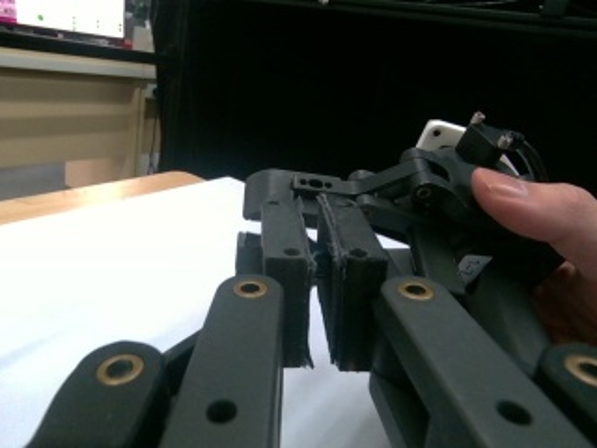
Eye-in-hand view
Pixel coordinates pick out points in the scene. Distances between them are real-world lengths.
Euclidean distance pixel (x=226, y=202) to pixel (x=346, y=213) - 42.1 centimeters
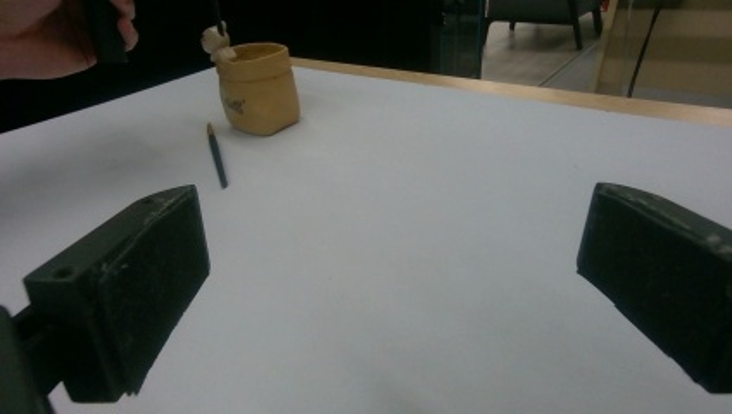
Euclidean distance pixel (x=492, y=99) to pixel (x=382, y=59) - 116.1 centimeters
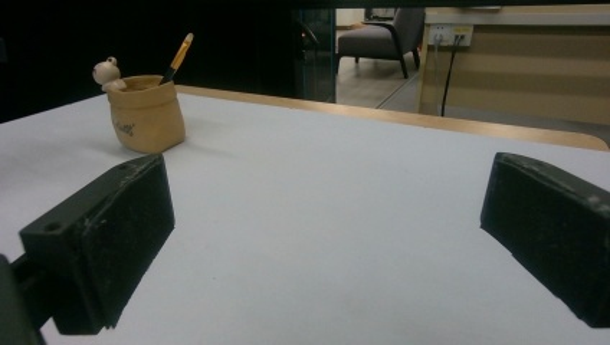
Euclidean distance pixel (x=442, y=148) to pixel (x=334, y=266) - 21.1 centimeters
